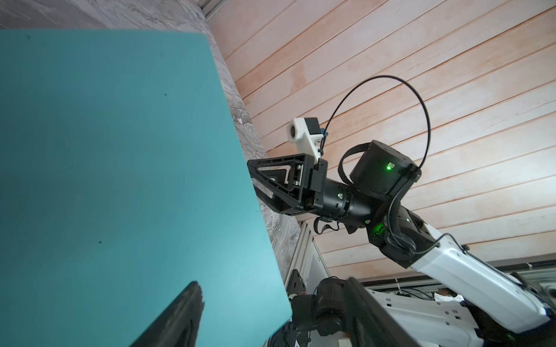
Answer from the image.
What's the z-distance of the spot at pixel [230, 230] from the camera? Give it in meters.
Around 0.168 meters
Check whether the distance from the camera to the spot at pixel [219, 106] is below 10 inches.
Yes
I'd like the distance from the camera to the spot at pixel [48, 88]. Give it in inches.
Around 4.7 inches
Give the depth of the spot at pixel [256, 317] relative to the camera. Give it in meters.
Around 0.167 meters
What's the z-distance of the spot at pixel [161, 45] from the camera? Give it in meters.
Around 0.163 meters
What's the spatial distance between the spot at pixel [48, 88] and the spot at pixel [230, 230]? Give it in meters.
Around 0.147 meters
